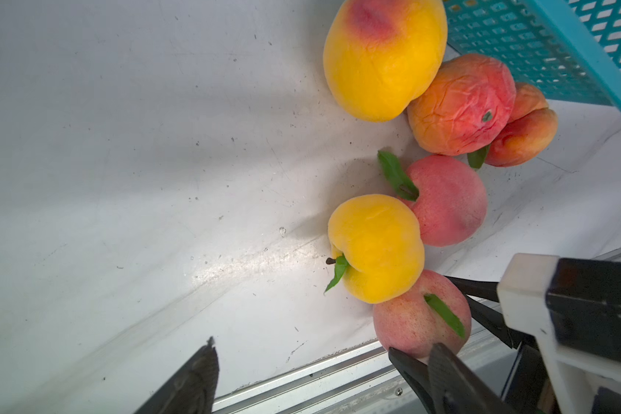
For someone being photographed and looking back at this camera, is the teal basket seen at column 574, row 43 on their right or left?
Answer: left
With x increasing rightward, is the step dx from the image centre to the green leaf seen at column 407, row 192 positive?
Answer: yes
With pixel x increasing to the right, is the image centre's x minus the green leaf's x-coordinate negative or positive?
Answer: negative
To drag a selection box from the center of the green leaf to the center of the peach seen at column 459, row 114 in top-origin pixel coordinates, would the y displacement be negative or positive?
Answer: negative
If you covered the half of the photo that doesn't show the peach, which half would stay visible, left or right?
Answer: right
